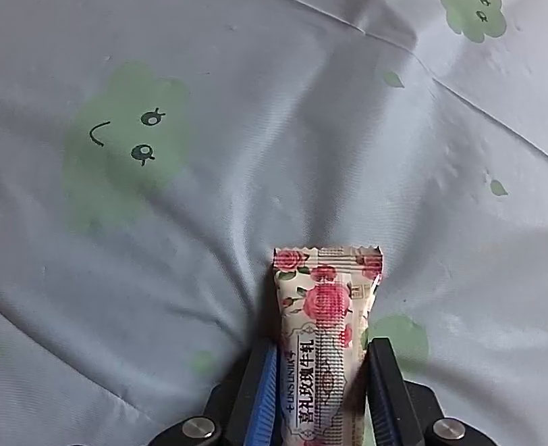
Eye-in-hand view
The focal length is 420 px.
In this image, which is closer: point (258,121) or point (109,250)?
Point (109,250).
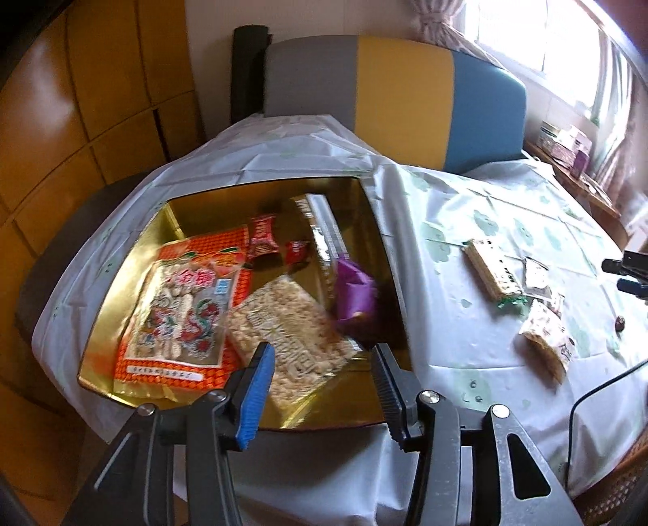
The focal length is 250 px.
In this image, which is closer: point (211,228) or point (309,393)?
Point (309,393).
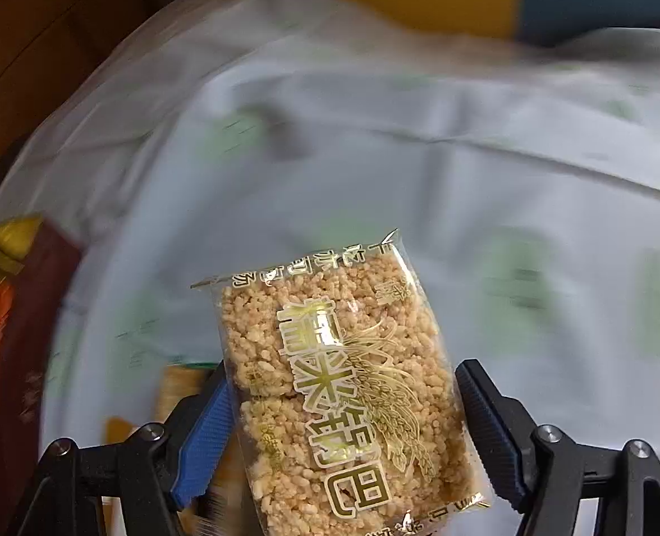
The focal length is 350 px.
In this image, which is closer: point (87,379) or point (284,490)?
Point (284,490).
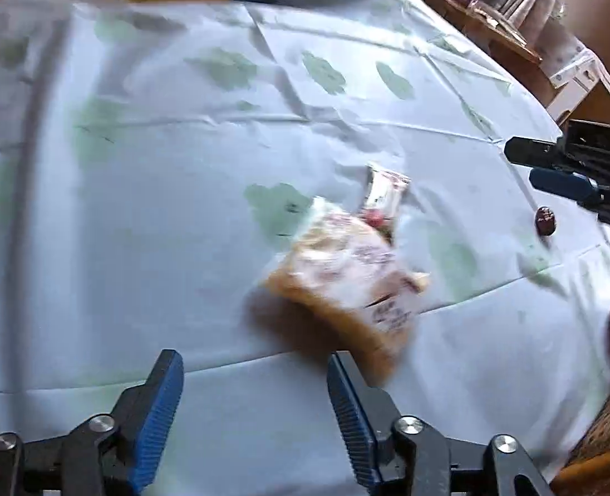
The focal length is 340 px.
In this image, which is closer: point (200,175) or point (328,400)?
Point (328,400).
